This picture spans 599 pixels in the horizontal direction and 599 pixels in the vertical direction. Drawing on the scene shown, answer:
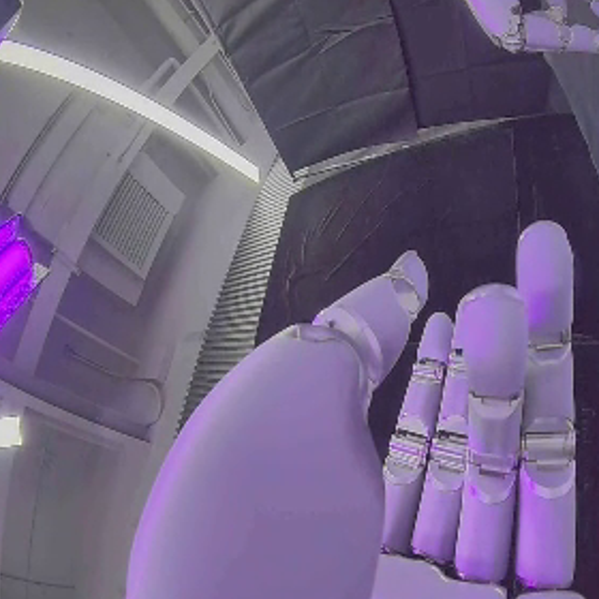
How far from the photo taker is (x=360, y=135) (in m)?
1.242

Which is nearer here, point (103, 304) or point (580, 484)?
point (580, 484)

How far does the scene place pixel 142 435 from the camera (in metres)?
1.432

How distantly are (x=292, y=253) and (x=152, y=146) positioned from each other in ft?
4.718

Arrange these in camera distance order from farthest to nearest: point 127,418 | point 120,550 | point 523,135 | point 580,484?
1. point 127,418
2. point 120,550
3. point 523,135
4. point 580,484

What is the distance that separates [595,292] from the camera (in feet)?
1.678

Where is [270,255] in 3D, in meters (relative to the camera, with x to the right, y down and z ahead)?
(-0.137, -0.167, 1.396)

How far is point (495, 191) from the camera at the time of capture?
81.0cm

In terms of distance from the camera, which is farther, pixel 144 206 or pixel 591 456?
pixel 144 206

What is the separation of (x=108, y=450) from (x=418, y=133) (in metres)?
1.979

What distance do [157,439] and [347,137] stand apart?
150.3 centimetres

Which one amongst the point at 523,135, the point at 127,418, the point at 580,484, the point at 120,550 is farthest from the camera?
the point at 127,418

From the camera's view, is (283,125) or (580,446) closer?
(580,446)

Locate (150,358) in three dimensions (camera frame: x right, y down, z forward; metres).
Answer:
(-0.896, 0.240, 1.635)

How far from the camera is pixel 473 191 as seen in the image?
33.81 inches

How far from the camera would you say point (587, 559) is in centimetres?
29.3

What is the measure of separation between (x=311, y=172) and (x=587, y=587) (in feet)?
5.585

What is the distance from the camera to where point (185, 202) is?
207.6 cm

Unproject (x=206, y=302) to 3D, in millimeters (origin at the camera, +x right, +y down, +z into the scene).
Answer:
(-522, 1, 1625)

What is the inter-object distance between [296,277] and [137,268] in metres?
1.129

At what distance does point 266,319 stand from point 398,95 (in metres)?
0.914

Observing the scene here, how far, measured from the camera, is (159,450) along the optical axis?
134.7cm

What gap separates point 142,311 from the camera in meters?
1.749
